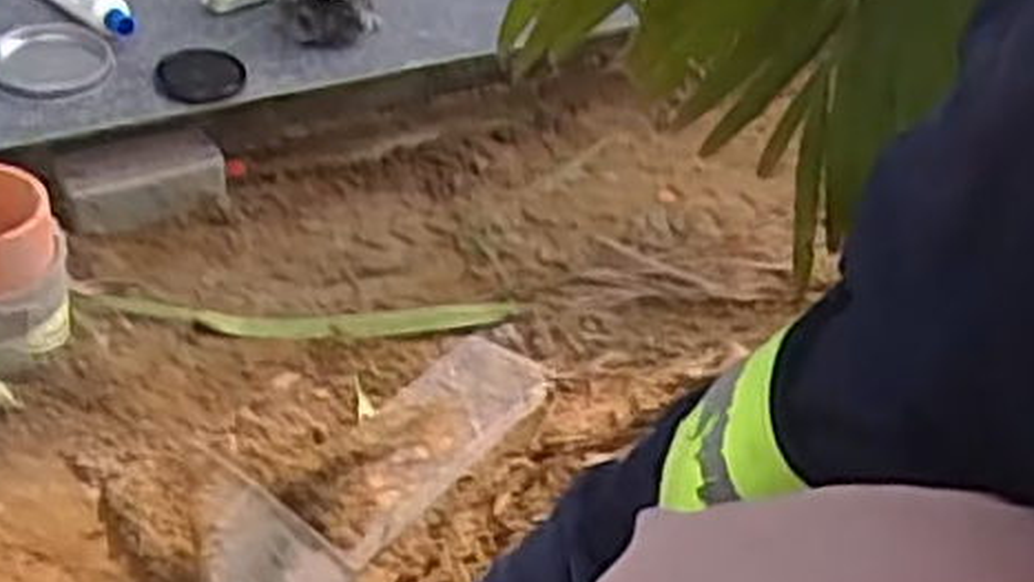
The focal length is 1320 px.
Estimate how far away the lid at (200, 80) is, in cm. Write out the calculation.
Endpoints: (153, 76), (248, 76)
Physical size ≈ 6.9 cm
Apparent size = 248 - 153 = 95 px
Depth = focal length × physical size / apparent size = 1320 × 6.9 / 95 = 95.9 cm
